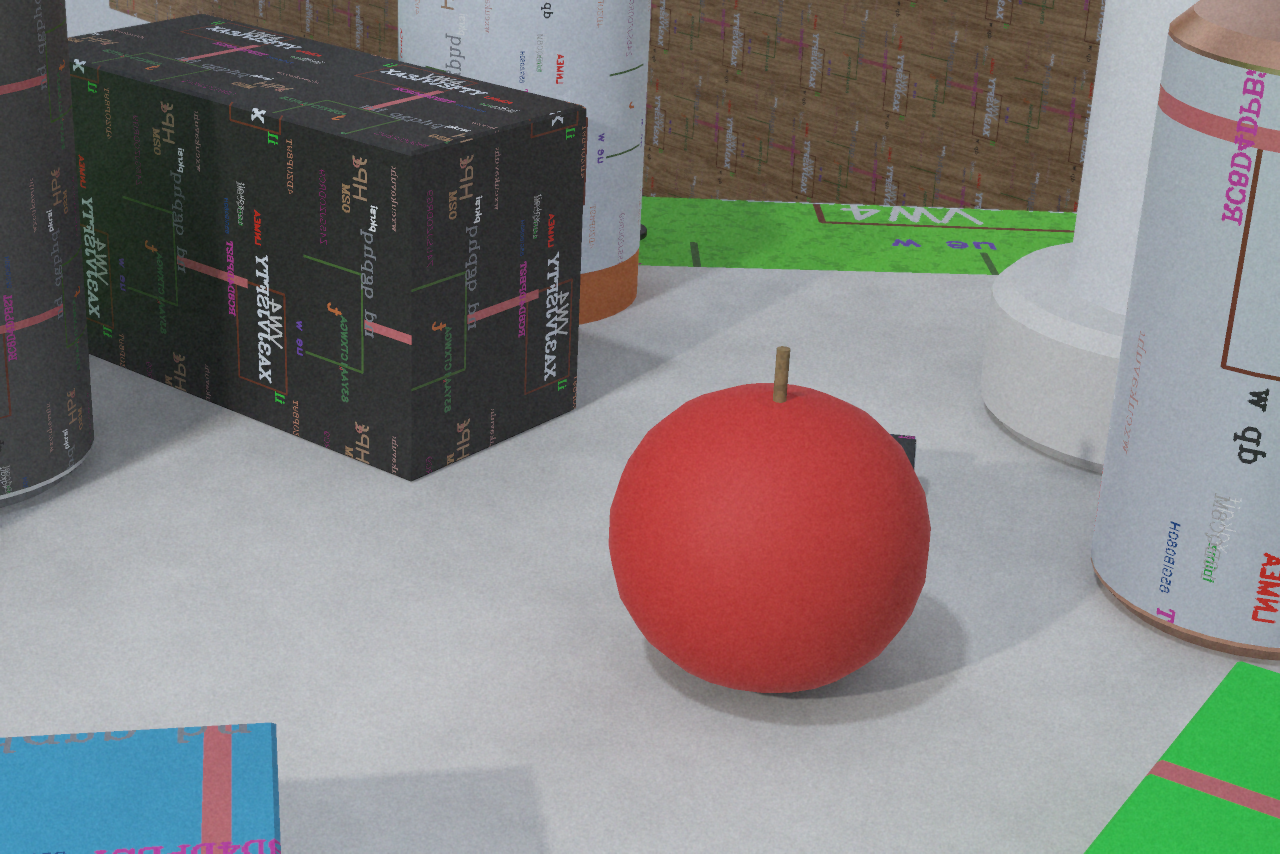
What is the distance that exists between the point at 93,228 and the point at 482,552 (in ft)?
0.490

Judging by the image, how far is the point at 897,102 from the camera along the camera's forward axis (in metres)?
3.401

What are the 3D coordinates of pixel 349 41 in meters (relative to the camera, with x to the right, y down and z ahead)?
(-0.644, -0.854, 4.496)

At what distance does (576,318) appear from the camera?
0.497 metres

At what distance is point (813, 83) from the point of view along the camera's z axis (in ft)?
11.573

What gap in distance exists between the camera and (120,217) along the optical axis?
0.501 metres

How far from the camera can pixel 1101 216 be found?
0.486 m

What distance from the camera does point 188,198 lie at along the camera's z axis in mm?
483

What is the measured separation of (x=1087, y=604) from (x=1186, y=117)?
0.105 meters

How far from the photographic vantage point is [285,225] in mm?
464

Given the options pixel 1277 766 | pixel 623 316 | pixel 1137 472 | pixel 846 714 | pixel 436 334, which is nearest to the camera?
pixel 1277 766

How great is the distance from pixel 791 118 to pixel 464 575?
322.8 cm

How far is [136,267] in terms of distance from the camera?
0.503m

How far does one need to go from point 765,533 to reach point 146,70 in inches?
8.68

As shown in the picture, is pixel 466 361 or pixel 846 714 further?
pixel 466 361

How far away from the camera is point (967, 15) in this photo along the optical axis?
325.3cm

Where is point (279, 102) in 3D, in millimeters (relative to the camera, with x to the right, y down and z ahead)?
(-83, -75, 466)

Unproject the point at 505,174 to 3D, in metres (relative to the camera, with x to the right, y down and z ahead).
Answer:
(-0.030, -0.057, 0.460)

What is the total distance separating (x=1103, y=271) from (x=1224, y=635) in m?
0.117

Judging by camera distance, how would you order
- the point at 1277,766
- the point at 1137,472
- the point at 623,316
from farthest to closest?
1. the point at 623,316
2. the point at 1137,472
3. the point at 1277,766

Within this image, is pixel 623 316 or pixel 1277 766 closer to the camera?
pixel 1277 766

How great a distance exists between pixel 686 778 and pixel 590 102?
0.236 metres
